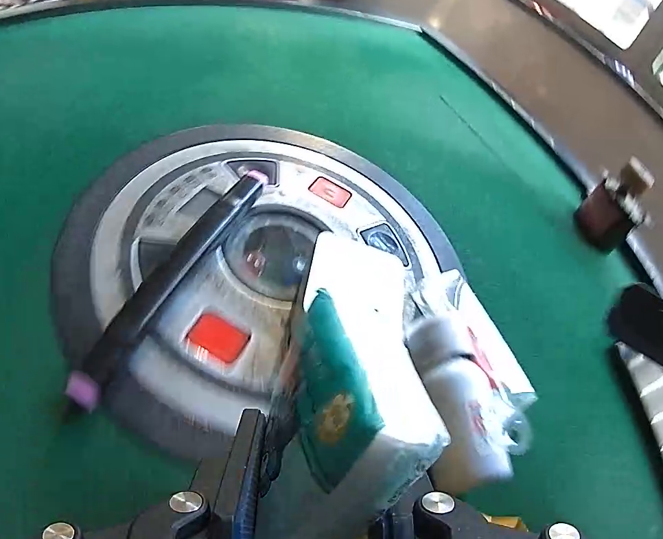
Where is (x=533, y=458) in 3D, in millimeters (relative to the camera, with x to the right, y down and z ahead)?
(114, 100, 198)

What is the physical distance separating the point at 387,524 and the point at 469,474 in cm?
9.1

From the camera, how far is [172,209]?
0.22m

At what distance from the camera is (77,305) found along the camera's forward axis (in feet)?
0.55

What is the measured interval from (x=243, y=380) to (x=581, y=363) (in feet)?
0.77

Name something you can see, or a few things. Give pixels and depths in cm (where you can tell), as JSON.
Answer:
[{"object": "teal-and-white tissue pack", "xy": [348, 419]}, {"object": "black pen", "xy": [169, 288], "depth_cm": 17.8}]

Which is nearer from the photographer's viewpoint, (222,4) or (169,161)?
(169,161)

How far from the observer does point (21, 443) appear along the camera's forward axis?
0.403ft

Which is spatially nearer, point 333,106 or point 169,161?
point 169,161

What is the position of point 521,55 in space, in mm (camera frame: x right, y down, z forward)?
(630, -728, 1181)

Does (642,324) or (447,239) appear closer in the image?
(642,324)

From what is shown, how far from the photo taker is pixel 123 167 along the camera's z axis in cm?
22.7

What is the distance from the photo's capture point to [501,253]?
0.974 ft

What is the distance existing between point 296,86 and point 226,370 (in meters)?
0.27

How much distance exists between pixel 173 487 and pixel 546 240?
0.34 meters

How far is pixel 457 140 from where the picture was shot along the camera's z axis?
1.264 ft

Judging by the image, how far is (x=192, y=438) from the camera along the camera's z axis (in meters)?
0.15

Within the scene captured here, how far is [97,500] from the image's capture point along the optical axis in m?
0.12
